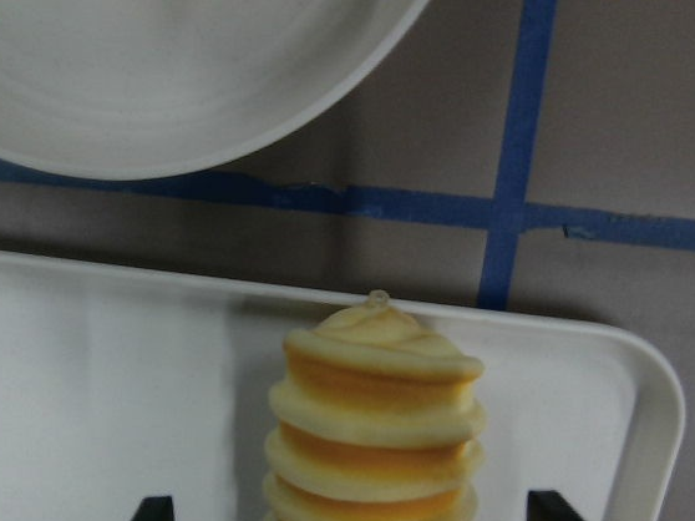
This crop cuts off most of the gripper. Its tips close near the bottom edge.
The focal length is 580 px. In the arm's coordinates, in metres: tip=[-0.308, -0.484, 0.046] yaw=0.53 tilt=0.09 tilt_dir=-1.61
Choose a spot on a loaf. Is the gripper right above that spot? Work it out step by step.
Loaf: pixel (376, 448)
Going straight down, the gripper lands at: (347, 510)
Offset right in the picture ≈ 0.008 m
Offset up in the picture ≈ 0.020 m
Picture right, in the arm's axes = (cos(yaw), sin(yaw)) = (cos(0.53), sin(0.53)) = (0.863, 0.506)
Picture up, in the arm's axes = (-sin(yaw), cos(yaw)) = (-0.506, 0.863)
Move = offset right × picture right + offset up × picture up = 0.008 × (0.863, 0.506) + 0.020 × (-0.506, 0.863) = (-0.003, 0.021) m
New position = tip + move = (-0.308, -0.484) + (-0.003, 0.021) = (-0.311, -0.463) m
Distance to move = √((-0.003)² + 0.021²) = 0.021 m
Lined up (within 0.02 m)? 0.021 ≥ 0.02, so no
